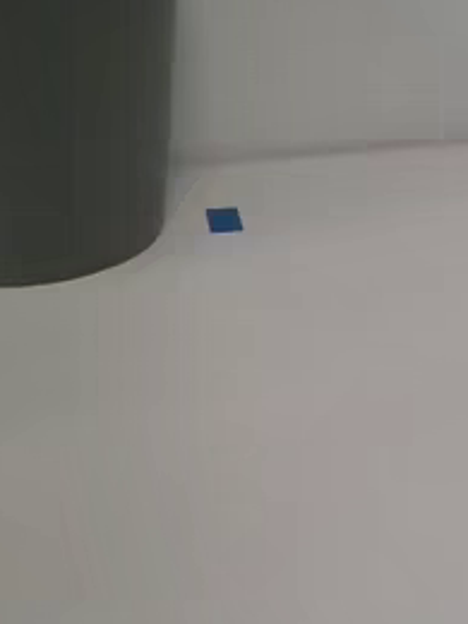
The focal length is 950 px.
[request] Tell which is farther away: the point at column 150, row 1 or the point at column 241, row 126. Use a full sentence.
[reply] Of the two, the point at column 150, row 1 and the point at column 241, row 126, the farther is the point at column 241, row 126.
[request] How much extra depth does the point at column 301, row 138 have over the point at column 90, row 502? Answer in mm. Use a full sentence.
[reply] The depth offset of the point at column 301, row 138 relative to the point at column 90, row 502 is 334 mm.
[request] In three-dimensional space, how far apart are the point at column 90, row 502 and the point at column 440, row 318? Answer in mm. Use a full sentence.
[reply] In the real scene, the point at column 90, row 502 and the point at column 440, row 318 are separated by 194 mm, point to point.
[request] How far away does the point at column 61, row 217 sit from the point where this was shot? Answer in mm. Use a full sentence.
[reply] From the lens, the point at column 61, row 217 is about 468 mm away.
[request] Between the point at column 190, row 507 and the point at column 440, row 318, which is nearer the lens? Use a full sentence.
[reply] Looking at the point at column 440, row 318 and the point at column 190, row 507, what sits nearer the lens is the point at column 190, row 507.
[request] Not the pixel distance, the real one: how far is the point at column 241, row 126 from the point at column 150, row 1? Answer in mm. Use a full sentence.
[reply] The segment joining the point at column 241, row 126 and the point at column 150, row 1 has a length of 199 mm.
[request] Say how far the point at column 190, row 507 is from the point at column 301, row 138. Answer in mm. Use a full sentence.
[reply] Measured in 3D, the distance from the point at column 190, row 507 to the point at column 301, row 138 is 391 mm.
